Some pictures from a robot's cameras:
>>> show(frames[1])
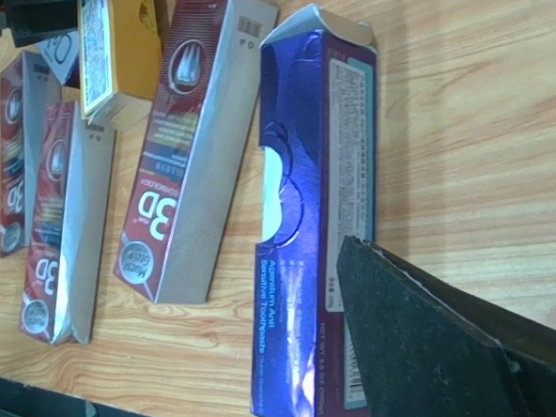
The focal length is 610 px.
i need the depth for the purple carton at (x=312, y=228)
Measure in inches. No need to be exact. 11 inches
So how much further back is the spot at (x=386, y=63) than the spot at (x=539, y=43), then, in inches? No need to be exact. 2 inches
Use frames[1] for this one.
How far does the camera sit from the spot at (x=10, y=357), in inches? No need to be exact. 23 inches
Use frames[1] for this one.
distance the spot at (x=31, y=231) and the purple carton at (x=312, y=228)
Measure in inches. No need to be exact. 12 inches
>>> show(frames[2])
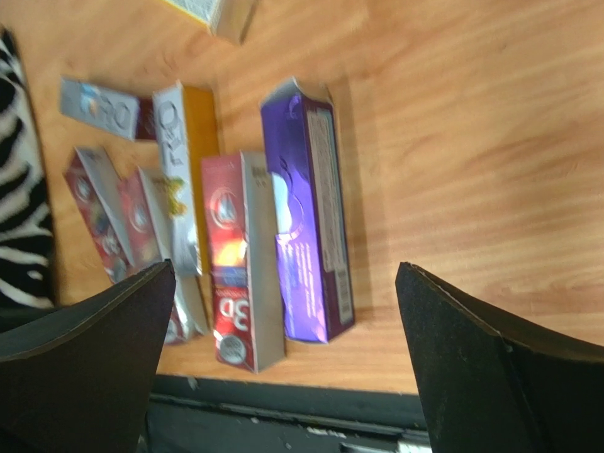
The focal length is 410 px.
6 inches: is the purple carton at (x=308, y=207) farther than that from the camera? Yes
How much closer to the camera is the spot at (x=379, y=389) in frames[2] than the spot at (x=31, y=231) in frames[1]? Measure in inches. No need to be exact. 6 inches
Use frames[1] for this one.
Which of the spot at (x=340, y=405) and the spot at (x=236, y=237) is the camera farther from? The spot at (x=236, y=237)
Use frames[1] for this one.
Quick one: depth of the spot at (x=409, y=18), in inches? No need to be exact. 13 inches
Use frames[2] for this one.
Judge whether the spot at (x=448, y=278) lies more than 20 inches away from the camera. No
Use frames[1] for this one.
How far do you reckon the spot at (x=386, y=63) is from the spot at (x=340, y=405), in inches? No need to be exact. 7 inches
